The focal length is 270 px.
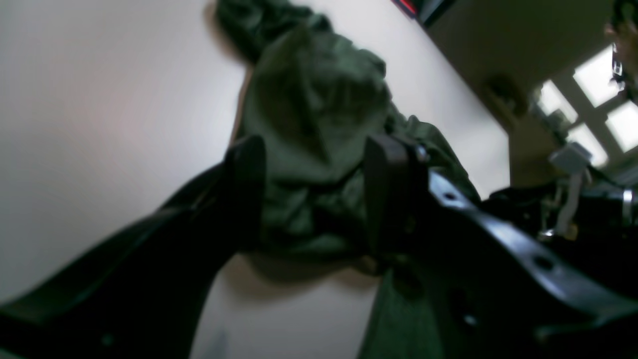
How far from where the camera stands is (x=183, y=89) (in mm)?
200

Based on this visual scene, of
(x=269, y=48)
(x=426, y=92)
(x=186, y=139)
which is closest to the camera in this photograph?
(x=186, y=139)

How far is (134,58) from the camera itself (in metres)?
0.187

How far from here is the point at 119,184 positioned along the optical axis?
0.481ft

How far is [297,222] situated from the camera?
19.8cm

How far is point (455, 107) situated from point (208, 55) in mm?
603

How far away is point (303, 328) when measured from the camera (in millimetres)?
170

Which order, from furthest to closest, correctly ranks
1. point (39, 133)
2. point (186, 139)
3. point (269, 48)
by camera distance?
1. point (269, 48)
2. point (186, 139)
3. point (39, 133)

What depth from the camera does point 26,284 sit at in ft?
0.358

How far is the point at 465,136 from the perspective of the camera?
58.7cm

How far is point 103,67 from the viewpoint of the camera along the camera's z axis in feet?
0.561

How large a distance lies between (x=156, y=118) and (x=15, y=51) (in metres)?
0.074

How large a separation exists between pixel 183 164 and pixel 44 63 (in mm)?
91

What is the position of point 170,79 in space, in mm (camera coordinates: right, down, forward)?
(-113, -75, 198)

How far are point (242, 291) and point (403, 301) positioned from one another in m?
0.138

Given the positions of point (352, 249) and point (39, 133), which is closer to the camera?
point (39, 133)

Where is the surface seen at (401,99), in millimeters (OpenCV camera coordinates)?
(130, -140, 459)

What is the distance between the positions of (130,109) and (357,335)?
0.695ft

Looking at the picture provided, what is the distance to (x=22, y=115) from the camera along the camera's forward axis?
0.133m

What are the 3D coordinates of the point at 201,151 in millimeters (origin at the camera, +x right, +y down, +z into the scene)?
(-85, -21, 185)

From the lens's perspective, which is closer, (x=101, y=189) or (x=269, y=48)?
(x=101, y=189)

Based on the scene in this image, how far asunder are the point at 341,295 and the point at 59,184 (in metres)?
0.177

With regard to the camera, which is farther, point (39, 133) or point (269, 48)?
point (269, 48)
